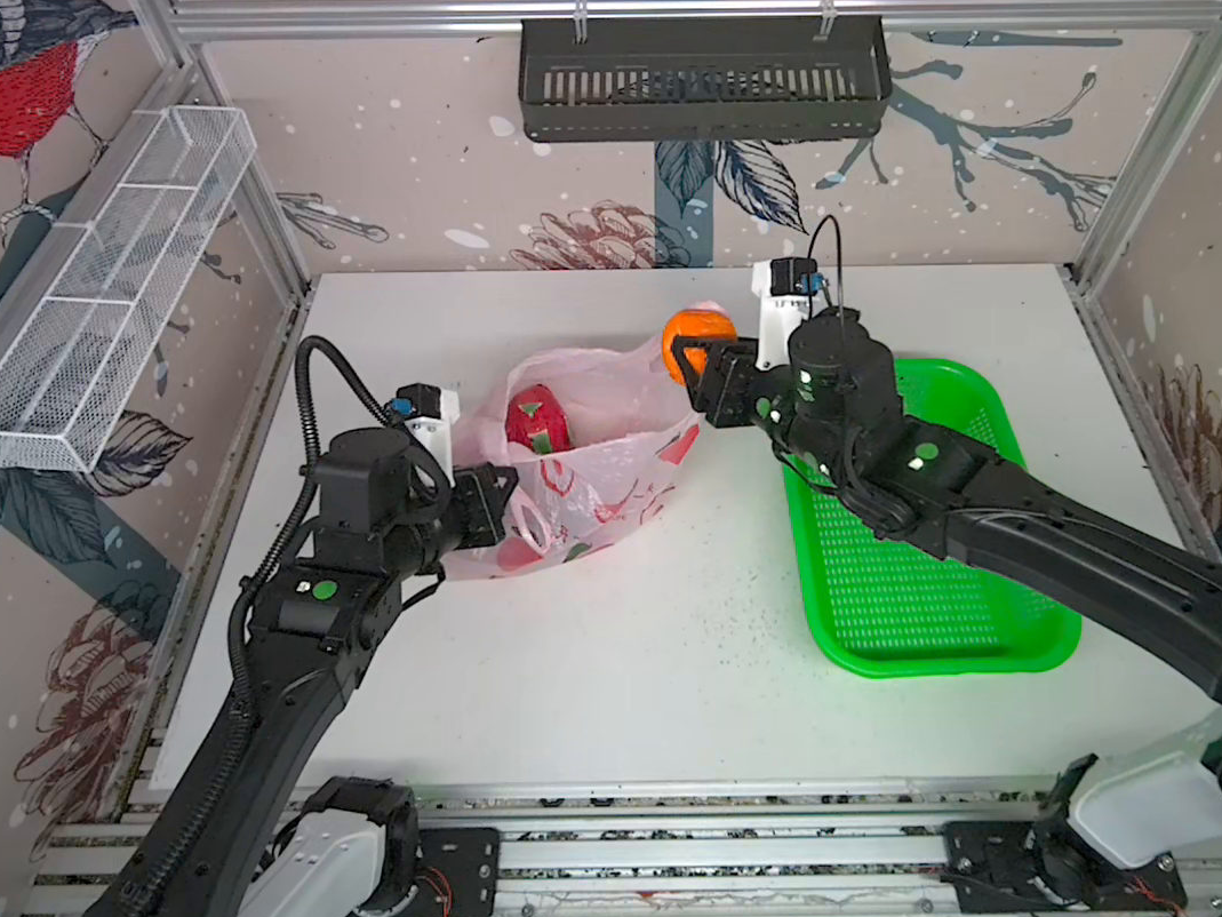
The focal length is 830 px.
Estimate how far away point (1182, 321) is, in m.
1.113
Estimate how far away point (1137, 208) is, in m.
1.174
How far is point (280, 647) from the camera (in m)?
0.527
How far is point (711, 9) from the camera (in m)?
0.992
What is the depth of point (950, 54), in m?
1.035
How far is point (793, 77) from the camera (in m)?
0.975
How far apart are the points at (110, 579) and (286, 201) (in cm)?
55.4
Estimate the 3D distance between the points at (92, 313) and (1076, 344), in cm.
119.3
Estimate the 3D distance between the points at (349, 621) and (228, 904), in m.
0.158
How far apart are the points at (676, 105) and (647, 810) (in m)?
0.815
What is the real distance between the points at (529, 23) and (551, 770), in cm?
78.8
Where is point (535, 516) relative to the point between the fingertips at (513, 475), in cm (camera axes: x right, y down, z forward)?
2.0, 4.1, 0.6
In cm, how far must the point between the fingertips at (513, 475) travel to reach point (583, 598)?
20.0
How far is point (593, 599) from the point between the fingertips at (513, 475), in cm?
20.7
